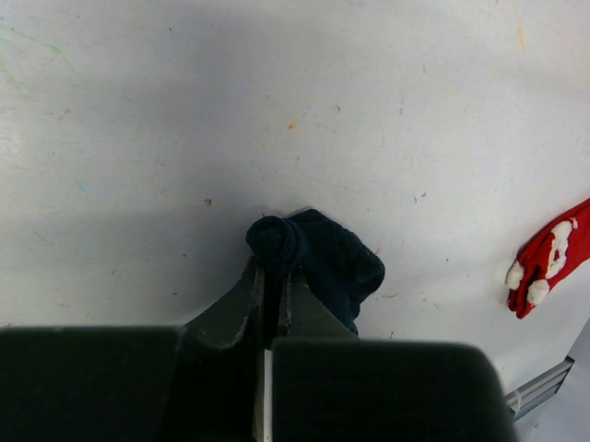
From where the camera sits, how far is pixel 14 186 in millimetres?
102

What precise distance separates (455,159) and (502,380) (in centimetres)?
35.6

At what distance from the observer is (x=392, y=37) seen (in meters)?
0.146

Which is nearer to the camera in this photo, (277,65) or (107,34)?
(107,34)

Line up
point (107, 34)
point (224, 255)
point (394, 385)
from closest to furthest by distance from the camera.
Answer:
point (394, 385)
point (107, 34)
point (224, 255)

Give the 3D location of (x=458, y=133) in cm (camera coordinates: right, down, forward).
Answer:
(8.9, -4.9, 19.4)

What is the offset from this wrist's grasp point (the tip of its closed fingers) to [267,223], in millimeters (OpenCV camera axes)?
(-5, -18, -1)

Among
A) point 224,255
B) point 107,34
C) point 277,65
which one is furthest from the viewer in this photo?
point 224,255

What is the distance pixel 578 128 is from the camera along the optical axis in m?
0.262

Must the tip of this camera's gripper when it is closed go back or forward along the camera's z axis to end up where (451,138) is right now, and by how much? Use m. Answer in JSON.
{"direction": "forward", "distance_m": 0.043}

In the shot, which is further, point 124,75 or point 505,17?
point 505,17

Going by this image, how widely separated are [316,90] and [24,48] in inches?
3.60

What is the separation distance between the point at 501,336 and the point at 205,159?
1.202 ft

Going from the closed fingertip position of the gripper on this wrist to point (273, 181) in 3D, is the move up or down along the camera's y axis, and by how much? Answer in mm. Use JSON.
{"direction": "up", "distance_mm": 35}

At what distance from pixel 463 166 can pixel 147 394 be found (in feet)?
0.706

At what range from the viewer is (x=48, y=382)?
1.21 inches

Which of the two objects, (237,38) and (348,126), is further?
(348,126)

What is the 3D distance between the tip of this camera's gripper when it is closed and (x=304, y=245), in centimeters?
1.4

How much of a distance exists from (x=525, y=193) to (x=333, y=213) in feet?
0.586

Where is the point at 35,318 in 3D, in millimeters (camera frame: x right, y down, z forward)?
(-87, 32, 120)

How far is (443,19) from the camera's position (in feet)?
0.514

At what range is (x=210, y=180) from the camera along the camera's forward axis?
0.434 feet

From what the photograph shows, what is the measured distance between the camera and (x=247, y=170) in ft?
0.453

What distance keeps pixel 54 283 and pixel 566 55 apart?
0.948 feet

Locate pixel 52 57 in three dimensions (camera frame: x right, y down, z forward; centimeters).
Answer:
(-6.4, -4.4, 9.4)

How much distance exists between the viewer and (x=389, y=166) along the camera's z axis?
6.97 inches

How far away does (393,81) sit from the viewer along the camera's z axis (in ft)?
0.513
